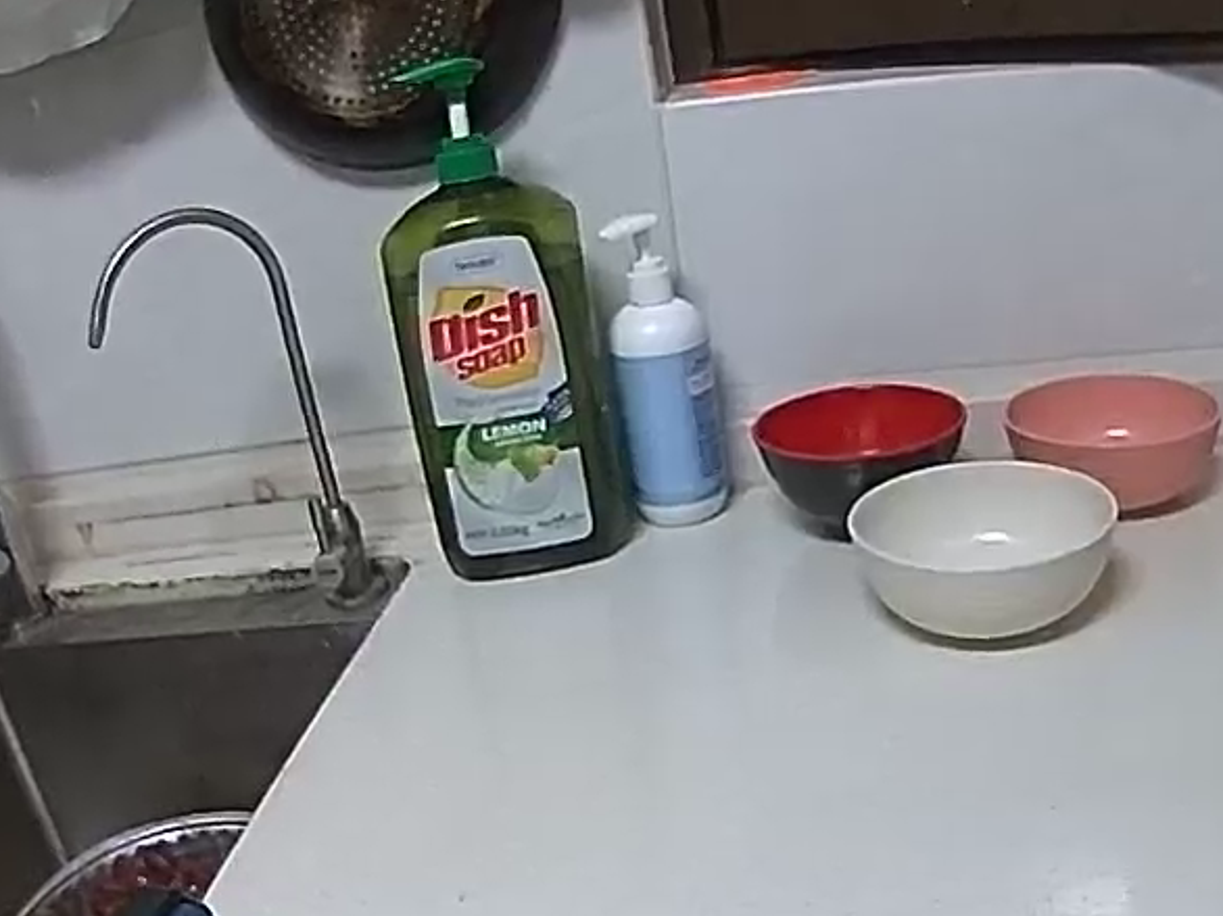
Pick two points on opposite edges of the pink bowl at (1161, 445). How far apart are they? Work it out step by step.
Real size ≈ 11.6 cm
Opposite edges: (1009, 443), (1215, 443)
Size in pixels = 1215 − 1009 = 206 px
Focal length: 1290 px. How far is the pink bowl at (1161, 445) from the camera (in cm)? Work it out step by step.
Distance = focal length × real size ÷ size in pixels = 1290 × 11.6 ÷ 206 = 72.6 cm
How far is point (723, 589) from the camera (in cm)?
68.4
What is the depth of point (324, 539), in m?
0.743
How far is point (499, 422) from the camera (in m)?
0.692
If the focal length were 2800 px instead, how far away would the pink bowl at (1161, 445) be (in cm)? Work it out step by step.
Distance = focal length × real size ÷ size in pixels = 2800 × 11.6 ÷ 206 = 157.7 cm
